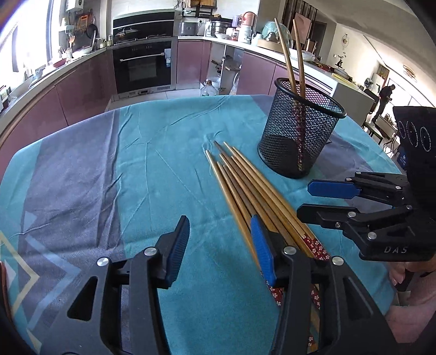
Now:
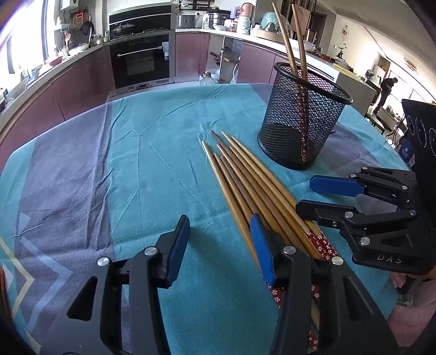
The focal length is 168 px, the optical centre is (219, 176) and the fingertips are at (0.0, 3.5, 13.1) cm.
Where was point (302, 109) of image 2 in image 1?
[299, 123]
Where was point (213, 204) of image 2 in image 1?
[216, 208]
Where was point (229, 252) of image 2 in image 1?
[231, 253]
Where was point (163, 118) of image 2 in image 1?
[168, 127]
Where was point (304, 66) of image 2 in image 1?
[302, 81]
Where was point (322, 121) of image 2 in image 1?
[317, 133]
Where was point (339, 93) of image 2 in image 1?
[334, 107]
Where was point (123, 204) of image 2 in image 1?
[133, 207]
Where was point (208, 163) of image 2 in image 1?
[211, 171]
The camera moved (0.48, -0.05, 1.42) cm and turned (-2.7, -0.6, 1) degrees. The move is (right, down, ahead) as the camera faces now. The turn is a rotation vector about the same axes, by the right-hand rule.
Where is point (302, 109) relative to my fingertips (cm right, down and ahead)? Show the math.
Match in image 1: (299, 123)
Lens distortion: too large to triangulate
Estimated depth ~ 12.7 cm
Right of the camera ~ 7.4 cm
Down from the camera ~ -5.8 cm
Offset = (right, down, depth) - fingertips = (7.4, -5.8, 12.7) - (0.0, 3.5, 13.1) = (7.4, -9.3, -0.4) cm
Would closing now pinch that exact spot? no
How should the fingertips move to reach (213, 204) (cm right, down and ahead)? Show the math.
Match in image 1: (216, 208)
Lens distortion: small
With the camera's turn undone = (216, 208) rotated by (2.7, 0.6, -1) degrees = (218, 200)
Shift in x = 218 - 213 = 5 px, too small to triangulate
Estimated depth ~ 13.9 cm
Right of the camera = (x - centre x) * depth / focal length = (213 - 219) * 13.9 / 168 = -0.5 cm
Down from the camera = (y - centre y) * depth / focal length = (204 - 176) * 13.9 / 168 = 2.3 cm
Offset = (right, down, depth) - fingertips = (-0.5, 2.3, 13.9) - (0.0, 3.5, 13.1) = (-0.5, -1.2, 0.8) cm
Would closing now pinch that exact spot? maybe
